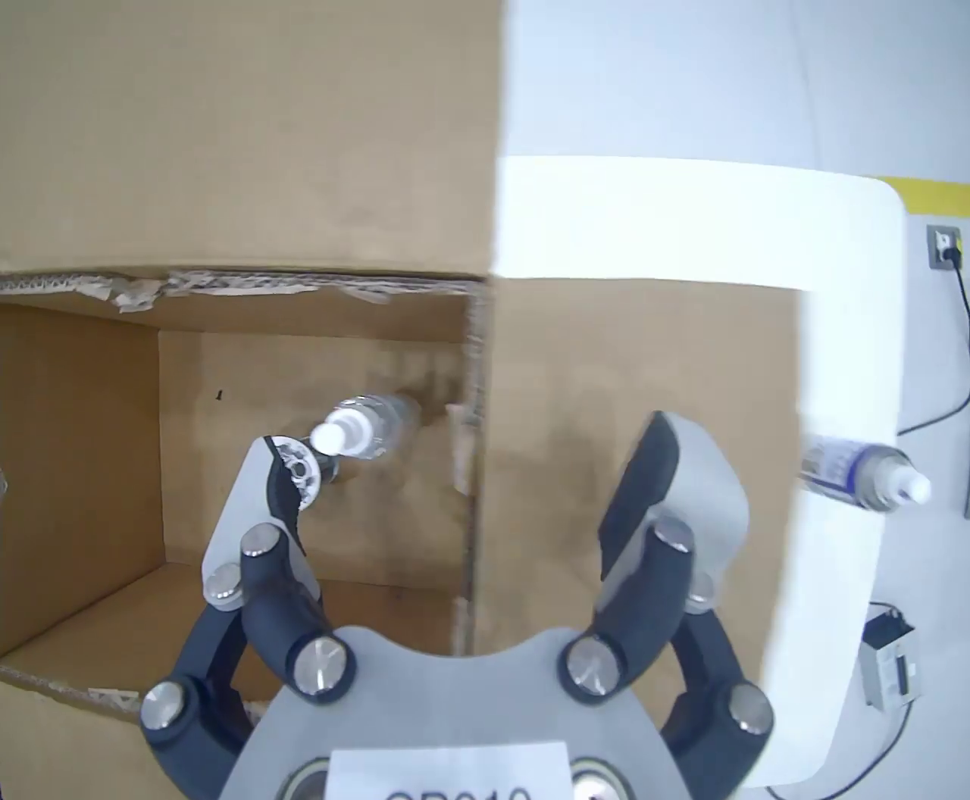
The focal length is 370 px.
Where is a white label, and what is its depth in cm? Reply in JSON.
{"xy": [451, 773], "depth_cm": 4.6}
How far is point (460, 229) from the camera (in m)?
0.145
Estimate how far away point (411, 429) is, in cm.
29.7
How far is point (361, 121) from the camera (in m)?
0.133
